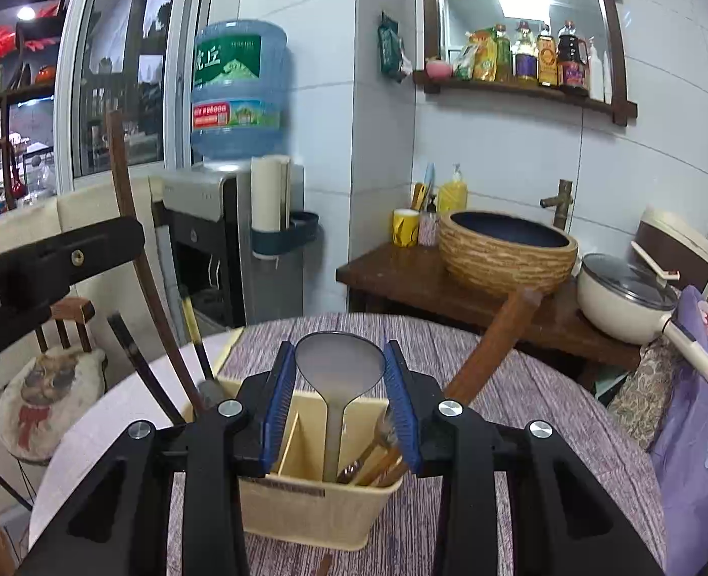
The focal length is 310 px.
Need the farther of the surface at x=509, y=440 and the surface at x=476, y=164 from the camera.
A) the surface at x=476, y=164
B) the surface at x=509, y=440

A) the surface at x=476, y=164

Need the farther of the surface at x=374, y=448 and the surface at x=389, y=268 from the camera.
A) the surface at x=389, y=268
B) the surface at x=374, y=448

A) the surface at x=389, y=268

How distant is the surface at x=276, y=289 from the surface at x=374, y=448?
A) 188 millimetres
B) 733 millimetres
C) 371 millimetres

B) 733 millimetres

